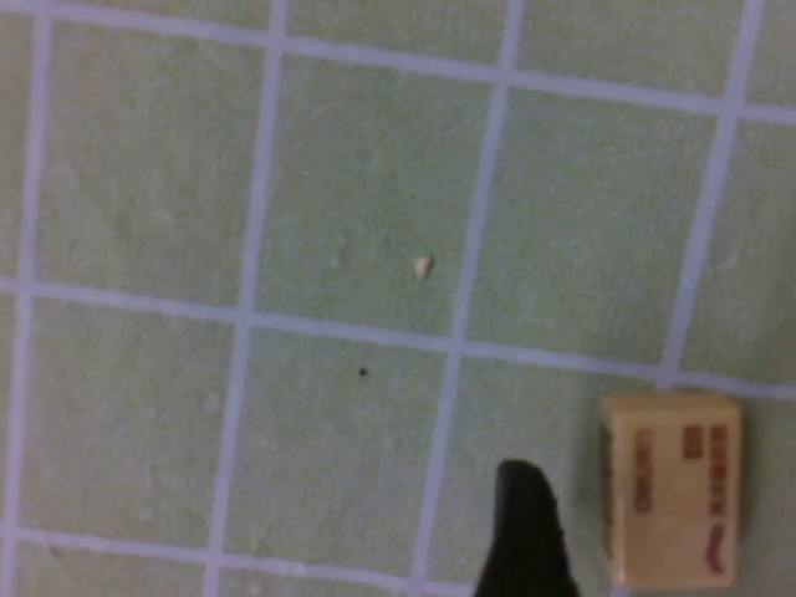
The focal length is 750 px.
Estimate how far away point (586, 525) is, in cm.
16.0
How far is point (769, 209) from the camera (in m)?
0.150
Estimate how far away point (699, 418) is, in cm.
14.3
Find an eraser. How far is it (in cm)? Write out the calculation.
Location: (669, 442)
Opposite edges: (605, 490), (739, 490)
Span in the image = 739 - 605 = 134 px
True span ≈ 2.5 cm
Distance from the camera = focal length * true span / span in the image = 750 * 2.5 / 134 = 14.0 cm
